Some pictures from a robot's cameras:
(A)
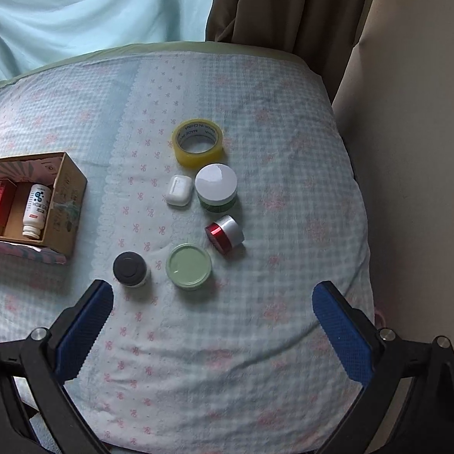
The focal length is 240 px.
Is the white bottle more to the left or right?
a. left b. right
a
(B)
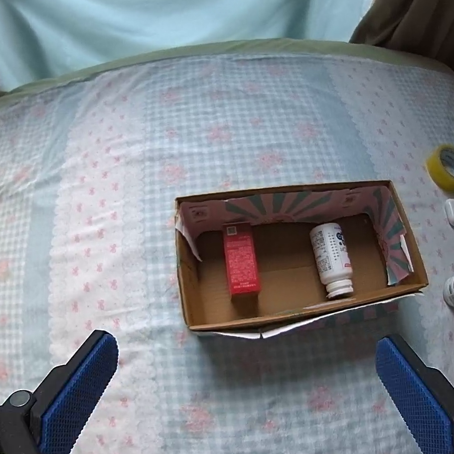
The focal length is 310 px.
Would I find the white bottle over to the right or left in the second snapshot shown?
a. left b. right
b
